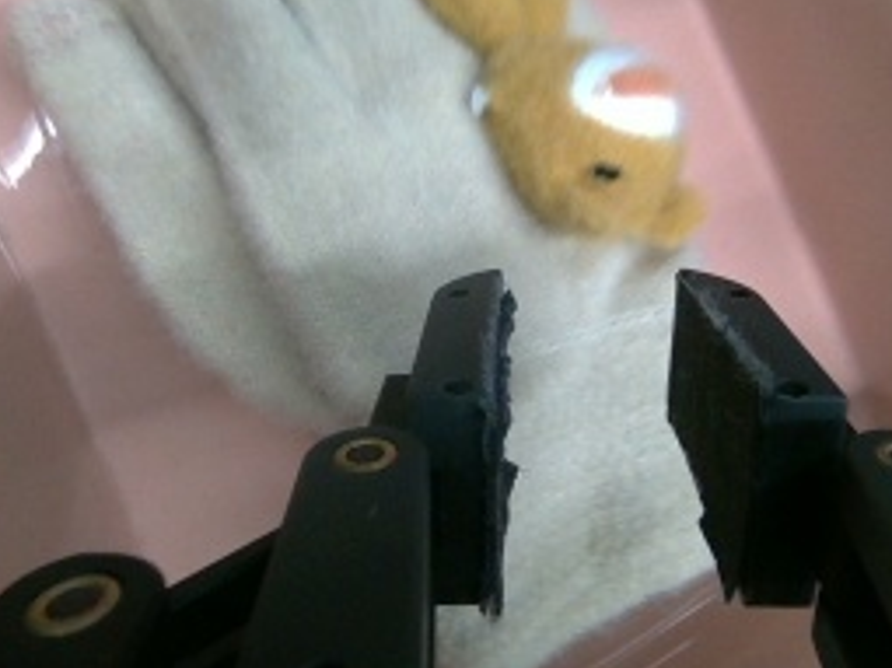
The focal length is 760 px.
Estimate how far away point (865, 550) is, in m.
0.064
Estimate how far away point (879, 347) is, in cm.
19.7
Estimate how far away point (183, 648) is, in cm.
6.1
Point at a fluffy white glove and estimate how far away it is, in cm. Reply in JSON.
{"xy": [274, 138], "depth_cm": 12.8}
